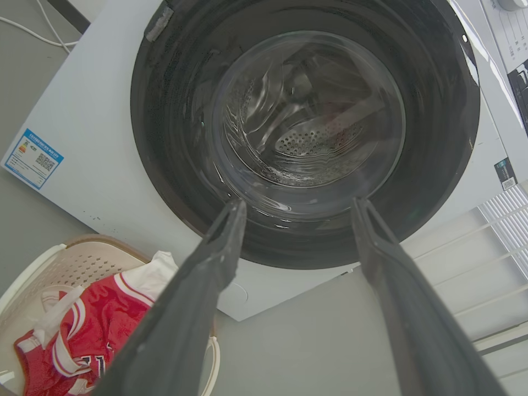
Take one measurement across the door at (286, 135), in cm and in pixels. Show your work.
Real span: about 49.4 cm
Edge pixels: (134, 135), (474, 135)
Span in pixels = 474 - 134 = 340 px
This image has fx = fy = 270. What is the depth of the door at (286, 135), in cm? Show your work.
Depth = focal length * real span / span in pixels = 270 * 49.4 / 340 = 39.2 cm
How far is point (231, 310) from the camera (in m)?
0.70
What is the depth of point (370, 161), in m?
0.48
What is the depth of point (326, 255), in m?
0.52
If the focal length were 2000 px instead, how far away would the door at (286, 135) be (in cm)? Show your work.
Depth = focal length * real span / span in pixels = 2000 * 49.4 / 340 = 290.6 cm
